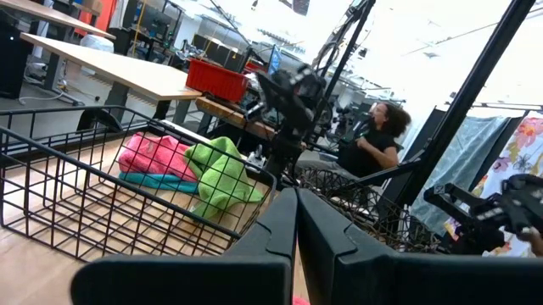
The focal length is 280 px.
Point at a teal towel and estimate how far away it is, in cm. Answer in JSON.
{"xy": [168, 182], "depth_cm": 52.8}
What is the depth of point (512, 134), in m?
2.416
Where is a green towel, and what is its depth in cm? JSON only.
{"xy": [223, 190], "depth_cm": 47.8}
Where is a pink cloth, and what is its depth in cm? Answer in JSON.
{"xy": [146, 158], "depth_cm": 52.2}
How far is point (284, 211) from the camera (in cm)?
8.2
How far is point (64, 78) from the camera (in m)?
3.442
